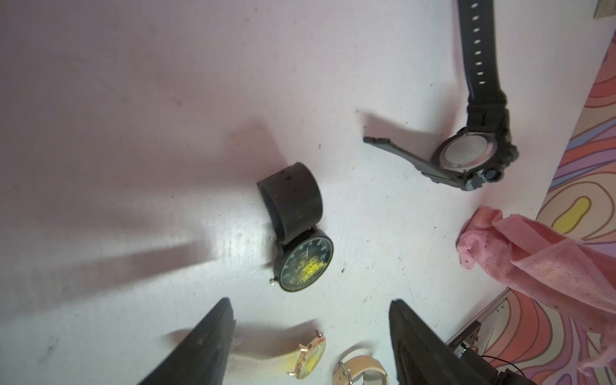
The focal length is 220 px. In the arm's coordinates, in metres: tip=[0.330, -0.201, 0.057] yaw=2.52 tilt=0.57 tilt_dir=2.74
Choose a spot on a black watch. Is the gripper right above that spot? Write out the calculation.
Black watch: pixel (305, 262)
Spot straight below the gripper: (278, 267)
Gap right in the image ≈ 0.017 m
Gap up in the image ≈ -0.004 m
Image right, in the arm's axes = (cos(yaw), sin(yaw)) = (cos(2.52), sin(2.52)) = (-0.813, 0.582)
Image up, in the arm's axes = (-sin(yaw), cos(yaw)) = (-0.582, -0.813)
Move = gap right × image right + gap up × image up = 0.017 × (-0.813, 0.582) + (-0.004) × (-0.582, -0.813) = (-0.011, 0.013) m
New position = tip + move = (0.330, -0.201) + (-0.011, 0.013) = (0.319, -0.188) m
Distance to move = √((-0.011)² + 0.013²) = 0.017 m
Lined up (within 0.02 m)? 0.017 < 0.02, so yes
